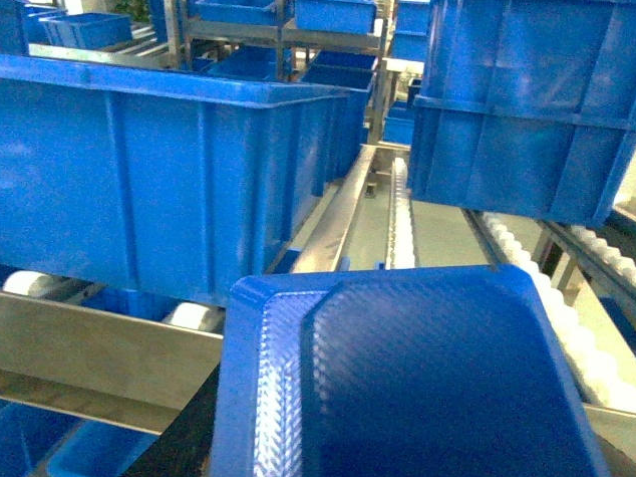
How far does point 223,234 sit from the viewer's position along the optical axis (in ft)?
0.957

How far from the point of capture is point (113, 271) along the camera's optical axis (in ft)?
1.055

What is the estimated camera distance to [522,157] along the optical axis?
63.7 cm

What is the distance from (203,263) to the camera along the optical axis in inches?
11.78

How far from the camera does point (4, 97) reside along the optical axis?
0.283 meters

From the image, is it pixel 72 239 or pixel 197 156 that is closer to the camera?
pixel 197 156

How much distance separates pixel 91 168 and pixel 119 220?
41 millimetres

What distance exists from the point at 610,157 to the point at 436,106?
27.2 centimetres

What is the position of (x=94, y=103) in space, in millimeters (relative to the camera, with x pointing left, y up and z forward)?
(146, 88, 270)

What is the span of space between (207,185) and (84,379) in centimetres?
17.2

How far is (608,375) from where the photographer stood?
0.283 metres

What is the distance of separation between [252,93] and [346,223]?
0.851 ft

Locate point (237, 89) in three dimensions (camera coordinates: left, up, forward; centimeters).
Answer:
(4.7, 8.7, 24.0)

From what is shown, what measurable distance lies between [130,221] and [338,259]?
17.5 cm

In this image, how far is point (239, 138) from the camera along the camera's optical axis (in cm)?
26.1

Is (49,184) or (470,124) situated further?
(470,124)

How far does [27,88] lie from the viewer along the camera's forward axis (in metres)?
0.277

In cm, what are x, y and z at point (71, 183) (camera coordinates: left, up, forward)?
(17.9, 4.0, 30.0)

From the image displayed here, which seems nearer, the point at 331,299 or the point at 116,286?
the point at 331,299

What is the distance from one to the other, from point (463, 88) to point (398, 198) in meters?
0.193

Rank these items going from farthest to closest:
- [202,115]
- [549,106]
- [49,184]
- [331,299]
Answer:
[549,106]
[49,184]
[202,115]
[331,299]

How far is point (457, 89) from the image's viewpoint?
2.049 ft

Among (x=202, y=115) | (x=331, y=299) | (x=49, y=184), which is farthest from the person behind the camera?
(x=49, y=184)
